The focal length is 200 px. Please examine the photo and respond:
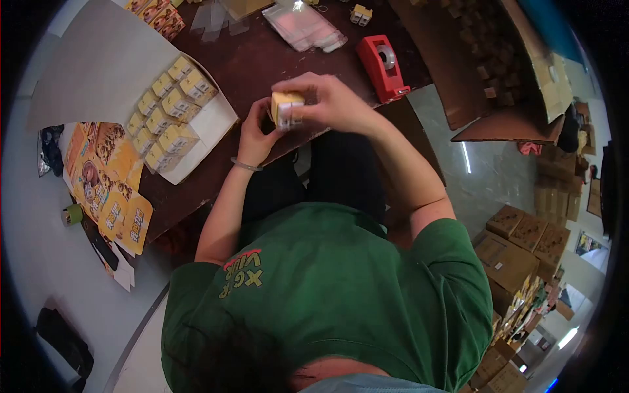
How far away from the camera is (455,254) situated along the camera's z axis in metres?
0.211

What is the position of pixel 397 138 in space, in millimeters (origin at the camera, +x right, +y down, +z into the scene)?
(126, -77, 261)

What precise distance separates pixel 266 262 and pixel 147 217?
0.408 meters

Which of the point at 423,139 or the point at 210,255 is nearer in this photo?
the point at 210,255

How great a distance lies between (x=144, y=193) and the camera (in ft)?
1.278

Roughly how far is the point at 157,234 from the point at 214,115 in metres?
0.342

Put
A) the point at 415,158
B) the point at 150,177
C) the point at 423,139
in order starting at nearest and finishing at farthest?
the point at 415,158 < the point at 150,177 < the point at 423,139

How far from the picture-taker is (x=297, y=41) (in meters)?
0.349

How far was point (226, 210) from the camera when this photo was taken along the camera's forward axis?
0.358 m

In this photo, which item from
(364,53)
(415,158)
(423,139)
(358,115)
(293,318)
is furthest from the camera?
(423,139)

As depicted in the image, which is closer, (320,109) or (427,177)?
(320,109)

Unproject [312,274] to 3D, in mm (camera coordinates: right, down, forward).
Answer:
(4, 96, 220)

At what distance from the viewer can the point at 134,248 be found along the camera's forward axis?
1.339ft

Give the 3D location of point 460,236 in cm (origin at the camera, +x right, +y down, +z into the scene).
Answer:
(23.1, 6.8, 24.0)

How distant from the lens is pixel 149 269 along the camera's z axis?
0.653m

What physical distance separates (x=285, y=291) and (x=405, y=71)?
20.62 inches

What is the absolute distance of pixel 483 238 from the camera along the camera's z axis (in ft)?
3.591

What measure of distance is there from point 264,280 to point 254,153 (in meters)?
0.231

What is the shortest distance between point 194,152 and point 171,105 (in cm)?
12.5

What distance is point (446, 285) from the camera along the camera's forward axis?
172 millimetres

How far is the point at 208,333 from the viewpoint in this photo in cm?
15.3

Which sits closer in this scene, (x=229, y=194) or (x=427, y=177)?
(x=427, y=177)

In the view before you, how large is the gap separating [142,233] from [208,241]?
0.880ft
